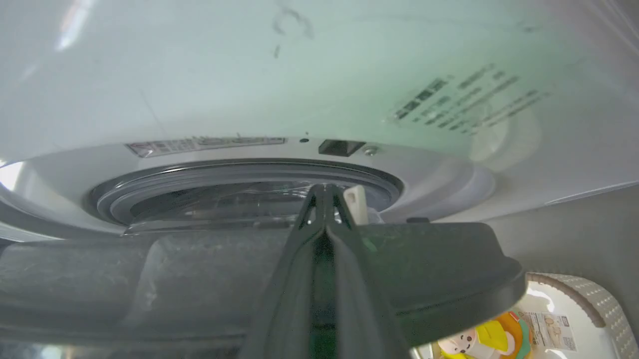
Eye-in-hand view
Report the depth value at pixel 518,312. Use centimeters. 42.8 centimeters
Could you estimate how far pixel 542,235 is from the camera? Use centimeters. 41.0 centimeters
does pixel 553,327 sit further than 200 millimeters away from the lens Yes
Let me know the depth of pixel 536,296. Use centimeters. 41.5 centimeters
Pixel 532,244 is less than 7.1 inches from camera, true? No
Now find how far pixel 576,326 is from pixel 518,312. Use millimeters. 83 millimeters
